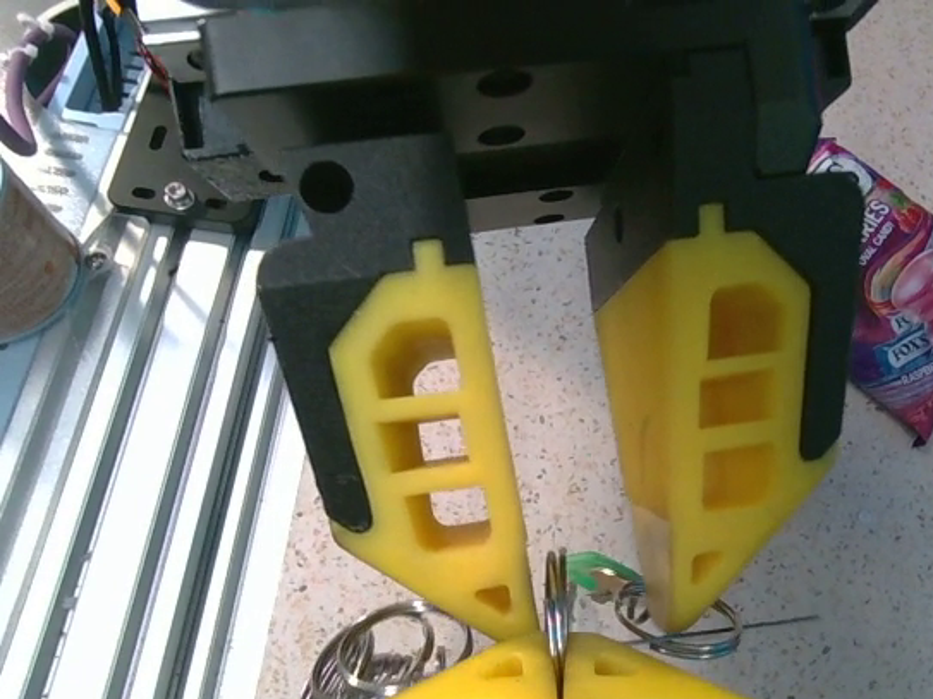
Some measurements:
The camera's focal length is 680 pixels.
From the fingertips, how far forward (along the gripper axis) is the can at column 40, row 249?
~221 millimetres
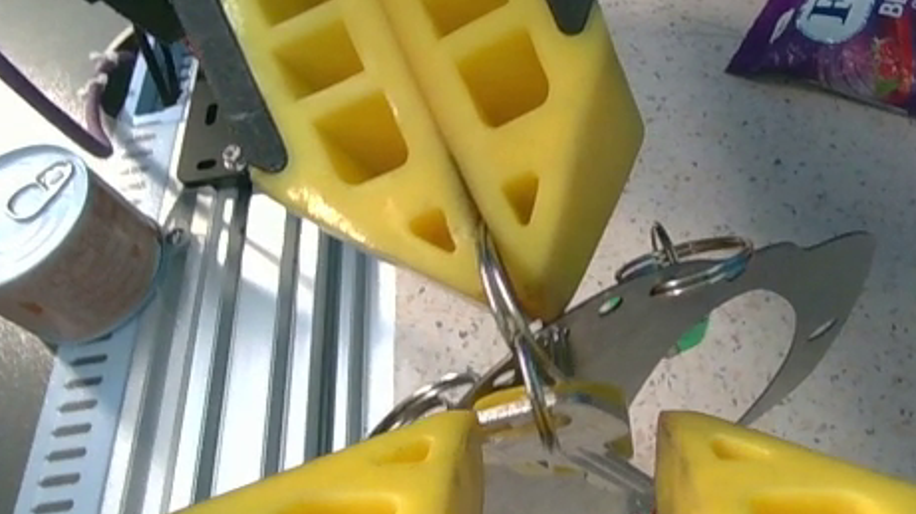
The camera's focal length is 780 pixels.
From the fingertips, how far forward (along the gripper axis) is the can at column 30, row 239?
~211 millimetres
